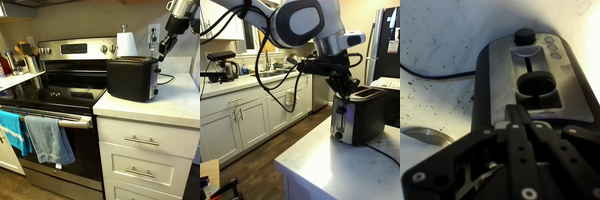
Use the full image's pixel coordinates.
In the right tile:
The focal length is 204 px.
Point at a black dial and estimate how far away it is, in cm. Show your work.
Position in the image: (524, 36)
Opposite edges: (514, 37), (535, 36)
Span in pixels = sqrt((535 - 514)^2 + (37 - 36)^2) = 21 px
Actual span ≈ 2.7 cm
Depth = focal length * actual span / span in pixels = 204 * 2.7 / 21 = 26.2 cm
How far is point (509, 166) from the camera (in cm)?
8.7
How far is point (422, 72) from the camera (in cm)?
37.2
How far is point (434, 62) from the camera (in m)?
0.355
